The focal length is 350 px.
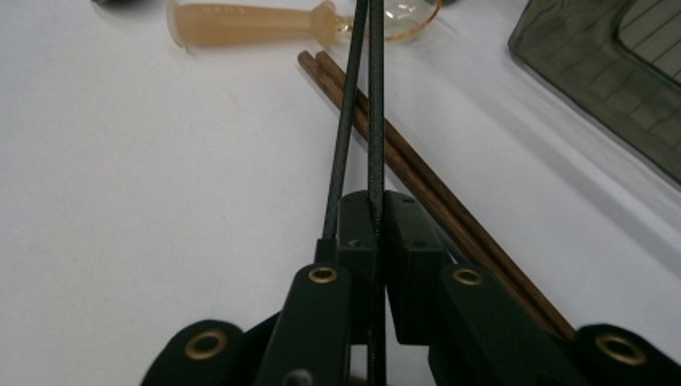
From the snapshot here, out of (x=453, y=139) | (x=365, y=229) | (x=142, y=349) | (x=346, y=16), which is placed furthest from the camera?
(x=346, y=16)

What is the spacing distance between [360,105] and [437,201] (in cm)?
5.3

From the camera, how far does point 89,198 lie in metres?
0.15

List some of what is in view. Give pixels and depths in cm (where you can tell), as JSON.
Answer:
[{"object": "translucent scoop", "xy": [265, 24], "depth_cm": 16.7}, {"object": "black chopsticks", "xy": [358, 97]}]

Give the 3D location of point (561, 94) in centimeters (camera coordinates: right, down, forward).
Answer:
(9.9, -4.4, 15.5)

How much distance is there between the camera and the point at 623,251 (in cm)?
12.7

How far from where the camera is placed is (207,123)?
0.520ft

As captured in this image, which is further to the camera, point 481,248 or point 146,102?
point 146,102

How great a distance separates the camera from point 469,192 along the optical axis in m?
0.14

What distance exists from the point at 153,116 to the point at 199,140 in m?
0.03

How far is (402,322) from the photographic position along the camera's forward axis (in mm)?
75

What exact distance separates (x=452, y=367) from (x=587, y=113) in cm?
13.8

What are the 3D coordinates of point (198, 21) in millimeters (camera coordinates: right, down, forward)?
(-67, -82, 165)

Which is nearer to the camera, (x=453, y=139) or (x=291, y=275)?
(x=291, y=275)

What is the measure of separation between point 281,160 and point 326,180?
22mm

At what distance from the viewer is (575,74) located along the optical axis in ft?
0.46

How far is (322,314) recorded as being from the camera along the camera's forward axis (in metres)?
0.06

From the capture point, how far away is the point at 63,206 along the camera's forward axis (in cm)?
14.5
